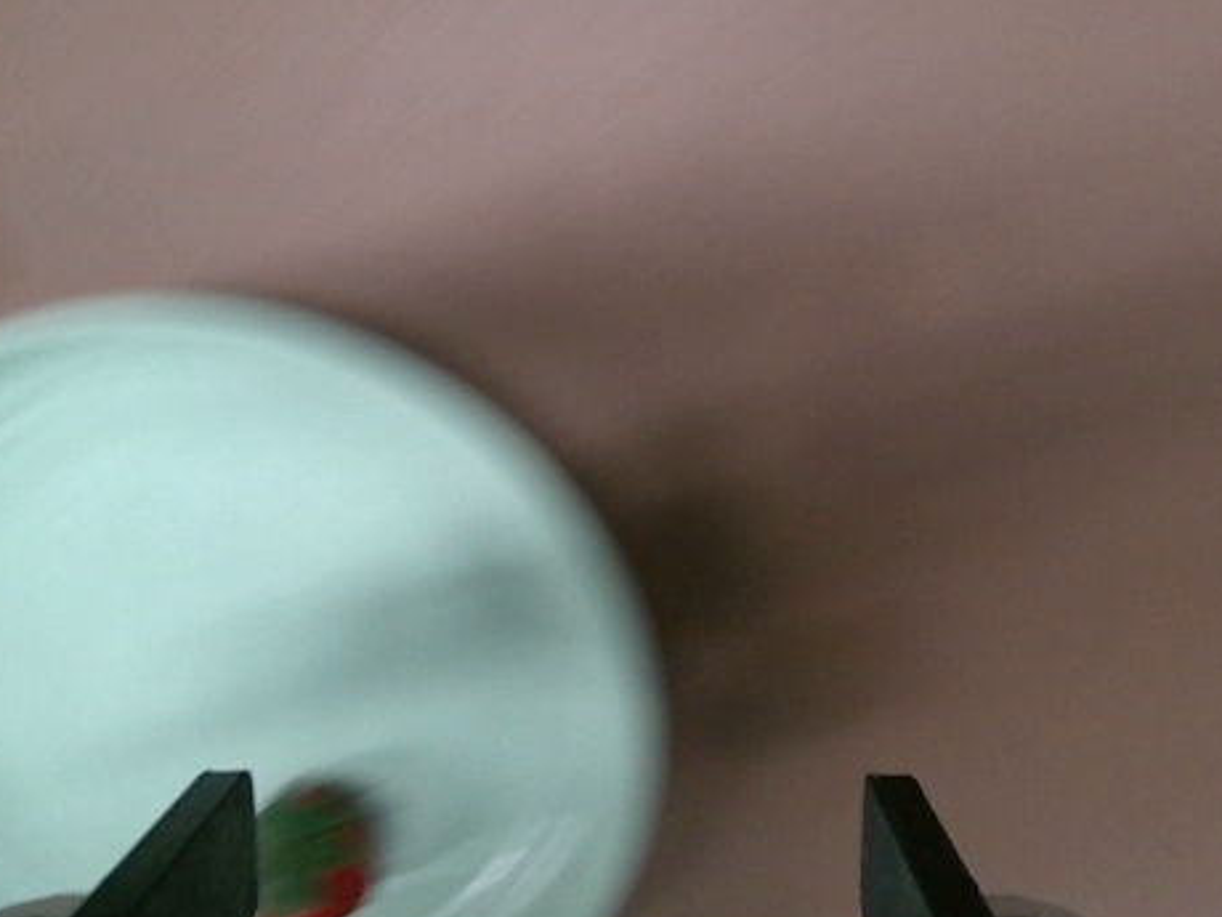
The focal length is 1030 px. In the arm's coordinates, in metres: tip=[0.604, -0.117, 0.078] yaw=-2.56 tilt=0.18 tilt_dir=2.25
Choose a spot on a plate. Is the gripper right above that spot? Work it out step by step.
Plate: pixel (62, 556)
Where the gripper would land: (575, 606)
Offset right in the image ≈ -0.117 m
Offset up in the image ≈ 0.011 m
Image right, in the arm's axes = (cos(yaw), sin(yaw)) = (cos(-2.56), sin(-2.56)) = (-0.836, -0.549)
Image up, in the arm's axes = (-sin(yaw), cos(yaw)) = (0.549, -0.836)
Move = offset right × image right + offset up × image up = -0.117 × (-0.836, -0.549) + 0.011 × (0.549, -0.836) = (0.104, 0.055) m
New position = tip + move = (0.604, -0.117) + (0.104, 0.055) = (0.708, -0.062) m
Distance to move = √(0.104² + 0.055²) = 0.118 m
Lined up (within 0.02 m)? 0.118 ≥ 0.02, so no
